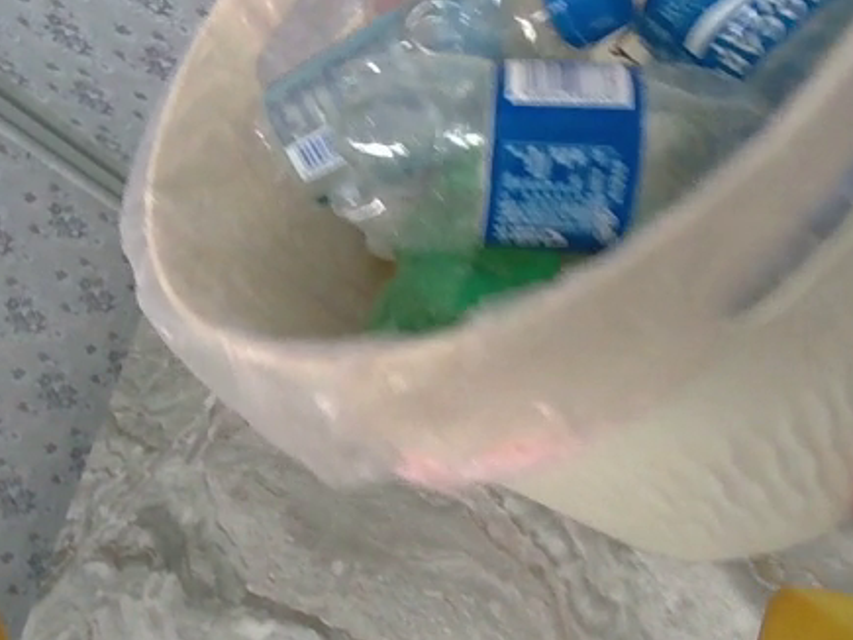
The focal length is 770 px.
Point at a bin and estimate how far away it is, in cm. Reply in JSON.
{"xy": [701, 409], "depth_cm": 21.4}
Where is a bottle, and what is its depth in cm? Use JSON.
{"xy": [432, 144], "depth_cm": 26.6}
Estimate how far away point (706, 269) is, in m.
0.159
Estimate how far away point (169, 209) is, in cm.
28.4
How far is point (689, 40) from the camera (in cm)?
23.8
